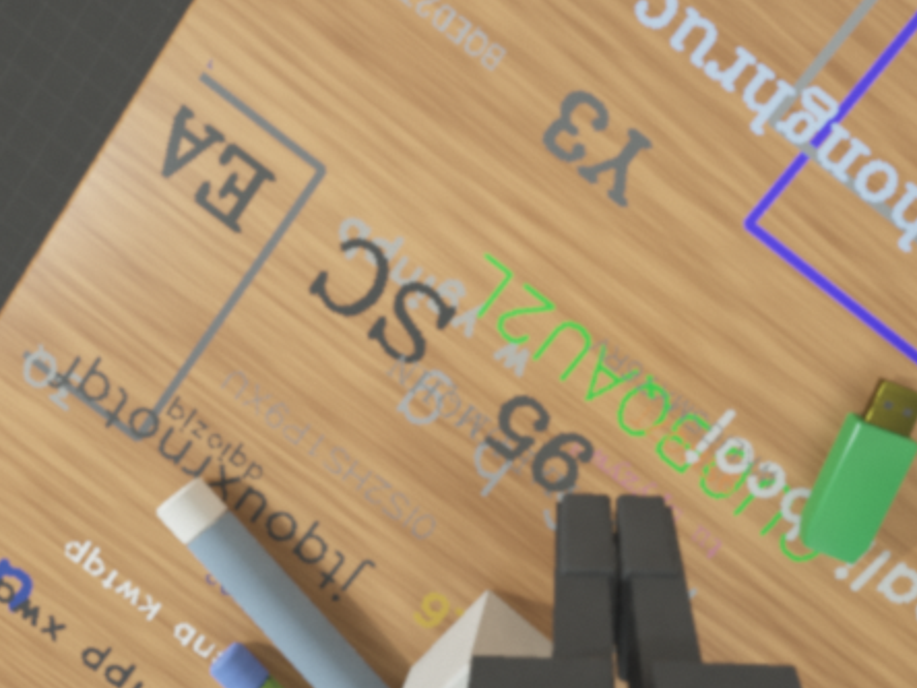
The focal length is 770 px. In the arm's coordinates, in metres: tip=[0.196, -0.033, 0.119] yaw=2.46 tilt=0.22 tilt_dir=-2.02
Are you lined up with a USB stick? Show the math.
USB stick: pixel (862, 474)
Going straight down, the gripper lands at: (609, 434)
Gap right in the image ≈ 0.066 m
Gap up in the image ≈ -0.005 m
Image right, in the arm's axes = (cos(yaw), sin(yaw)) = (cos(2.46), sin(2.46)) = (-0.777, 0.630)
Image up, in the arm's axes = (-sin(yaw), cos(yaw)) = (-0.630, -0.777)
Move = gap right · image right + gap up · image up = 0.066 · (-0.777, 0.630) + (-0.005) · (-0.630, -0.777) = (-0.048, 0.045) m
Goal = tip + move = (0.196, -0.033) + (-0.048, 0.045) = (0.148, 0.012) m
Length of the move = √((-0.048)² + 0.045²) = 0.066 m
Lined up (within 0.02 m)? 0.066 ≥ 0.02, so no
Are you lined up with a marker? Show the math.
Marker: pixel (281, 612)
Going straight down, the gripper lands at: (609, 434)
Gap right in the image ≈ -0.091 m
Gap up in the image ≈ -0.051 m
Image right, in the arm's axes = (cos(yaw), sin(yaw)) = (cos(2.46), sin(2.46)) = (-0.777, 0.630)
Image up, in the arm's axes = (-sin(yaw), cos(yaw)) = (-0.630, -0.777)
Move = gap right · image right + gap up · image up = -0.091 · (-0.777, 0.630) + (-0.051) · (-0.630, -0.777) = (0.103, -0.018) m
Goal = tip + move = (0.196, -0.033) + (0.103, -0.018) = (0.299, -0.051) m
Length of the move = √(0.103² + (-0.018)²) = 0.105 m
Lined up (within 0.02 m)? 0.105 ≥ 0.02, so no
